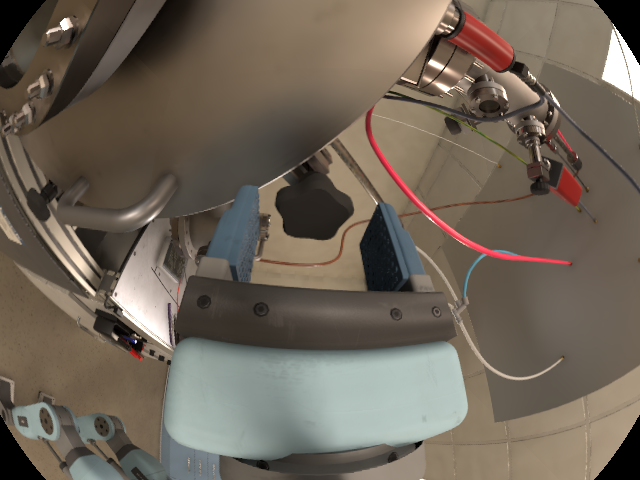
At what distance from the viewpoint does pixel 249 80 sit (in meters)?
0.098

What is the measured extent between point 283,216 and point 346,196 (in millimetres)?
40

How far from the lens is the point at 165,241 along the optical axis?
509mm

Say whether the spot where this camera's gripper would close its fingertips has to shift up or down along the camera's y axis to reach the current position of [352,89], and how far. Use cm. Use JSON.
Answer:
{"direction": "up", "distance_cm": 7.4}

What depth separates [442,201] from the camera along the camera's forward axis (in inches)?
75.07

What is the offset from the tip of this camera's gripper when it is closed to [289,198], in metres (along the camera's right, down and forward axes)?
(-0.014, -0.010, -0.011)

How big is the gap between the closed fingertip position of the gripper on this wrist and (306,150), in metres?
0.046

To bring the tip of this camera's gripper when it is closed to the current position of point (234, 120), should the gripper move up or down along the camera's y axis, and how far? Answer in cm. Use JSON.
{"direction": "up", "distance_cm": 6.1}

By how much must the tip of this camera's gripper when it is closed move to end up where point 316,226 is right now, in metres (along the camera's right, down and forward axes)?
(0.001, 0.005, 0.005)

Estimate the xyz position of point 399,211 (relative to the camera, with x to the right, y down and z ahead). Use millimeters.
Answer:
(1023, -367, 2686)

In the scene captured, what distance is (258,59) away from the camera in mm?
89

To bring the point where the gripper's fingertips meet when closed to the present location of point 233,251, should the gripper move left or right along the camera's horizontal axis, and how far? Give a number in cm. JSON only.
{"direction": "left", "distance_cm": 3.1}

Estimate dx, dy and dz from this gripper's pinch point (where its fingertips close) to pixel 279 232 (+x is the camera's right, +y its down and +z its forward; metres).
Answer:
(-0.539, -0.087, 2.773)

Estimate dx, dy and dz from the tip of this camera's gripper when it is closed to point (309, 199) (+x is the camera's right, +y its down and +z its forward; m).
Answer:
(-0.003, -0.009, -0.011)

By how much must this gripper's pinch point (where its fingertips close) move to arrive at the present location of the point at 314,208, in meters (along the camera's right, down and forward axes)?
(0.000, -0.005, -0.006)

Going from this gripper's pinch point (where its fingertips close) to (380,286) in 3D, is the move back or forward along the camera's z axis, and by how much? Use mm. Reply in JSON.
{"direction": "back", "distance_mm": 24}

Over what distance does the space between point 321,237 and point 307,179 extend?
4.1 cm

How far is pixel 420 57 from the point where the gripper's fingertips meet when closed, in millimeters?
266

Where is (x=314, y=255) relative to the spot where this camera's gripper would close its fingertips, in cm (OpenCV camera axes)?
(-7.9, 24.6, 315.7)

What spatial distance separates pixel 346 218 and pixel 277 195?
43 millimetres
